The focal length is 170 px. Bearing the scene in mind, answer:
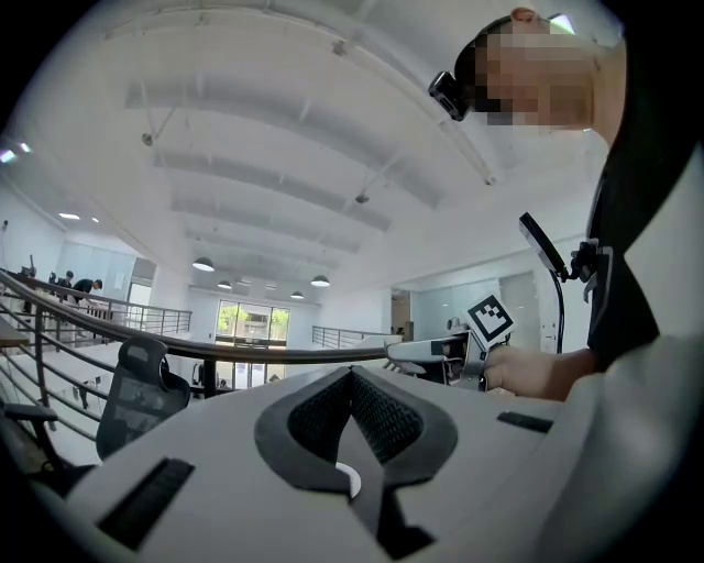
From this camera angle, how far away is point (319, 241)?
4827mm

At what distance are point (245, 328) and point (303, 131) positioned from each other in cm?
718.1

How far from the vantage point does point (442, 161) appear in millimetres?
2153

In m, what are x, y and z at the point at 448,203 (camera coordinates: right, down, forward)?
(1.906, -1.570, 2.873)

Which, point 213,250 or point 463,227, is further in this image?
point 213,250

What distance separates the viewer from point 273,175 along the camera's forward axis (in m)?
2.787

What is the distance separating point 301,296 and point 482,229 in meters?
6.513

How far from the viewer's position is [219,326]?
19.393 feet

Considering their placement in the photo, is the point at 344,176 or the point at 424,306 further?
the point at 424,306

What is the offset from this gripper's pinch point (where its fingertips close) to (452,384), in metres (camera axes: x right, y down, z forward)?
(0.134, 0.092, 0.084)

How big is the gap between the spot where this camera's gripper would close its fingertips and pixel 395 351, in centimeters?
13.7

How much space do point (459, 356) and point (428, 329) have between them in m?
5.437

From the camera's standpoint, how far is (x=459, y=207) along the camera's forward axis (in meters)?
2.674

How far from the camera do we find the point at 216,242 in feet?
14.530

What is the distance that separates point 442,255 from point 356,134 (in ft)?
8.247

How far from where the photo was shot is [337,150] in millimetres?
2048

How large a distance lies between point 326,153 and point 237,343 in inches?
296.76

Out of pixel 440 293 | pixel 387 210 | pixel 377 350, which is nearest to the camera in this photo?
pixel 377 350

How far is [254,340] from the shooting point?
6.364 m

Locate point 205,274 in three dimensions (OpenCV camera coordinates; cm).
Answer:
(-598.7, -33.1, 546.1)

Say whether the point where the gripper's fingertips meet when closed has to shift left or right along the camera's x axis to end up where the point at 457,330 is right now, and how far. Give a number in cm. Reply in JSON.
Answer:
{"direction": "right", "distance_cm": 14.8}

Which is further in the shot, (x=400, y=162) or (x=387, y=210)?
(x=387, y=210)

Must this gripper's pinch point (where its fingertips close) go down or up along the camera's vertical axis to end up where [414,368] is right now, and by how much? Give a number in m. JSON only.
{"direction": "down", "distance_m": 0.077}

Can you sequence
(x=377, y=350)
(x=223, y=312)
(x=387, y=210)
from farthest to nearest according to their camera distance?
(x=223, y=312) → (x=387, y=210) → (x=377, y=350)

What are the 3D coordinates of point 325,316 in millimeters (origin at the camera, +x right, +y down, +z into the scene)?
(-1185, 1455, 7021)

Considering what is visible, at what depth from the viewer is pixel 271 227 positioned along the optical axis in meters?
4.210

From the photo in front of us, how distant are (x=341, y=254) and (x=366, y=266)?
4.388ft
